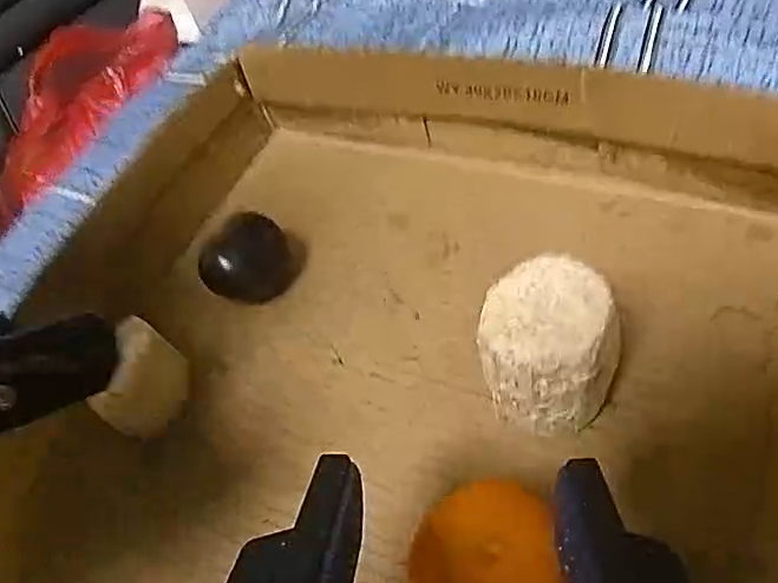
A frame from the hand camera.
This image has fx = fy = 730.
If someone denied that the orange at [485, 575] is farther from the camera than the dark round fruit at [249, 266], would they be right or wrong? Answer: right
Suppose this picture is shown in an ordinary, unmirrored preview. Does the pale rough chunk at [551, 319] appear on the right or left side of the dark round fruit at [249, 266]? Answer: right
If the orange at [485, 575] gets picked up only if it is not closer to the camera than the dark round fruit at [249, 266], does the orange at [485, 575] get picked up? Answer: no
Which vertical edge of the picture, right or left, is furthest from the dark round fruit at [249, 266]? Answer: right
Placing a thin print of this photo face down on a lightbox and looking down through the paper, which side would the pale rough chunk appear on: left or right? Answer: left
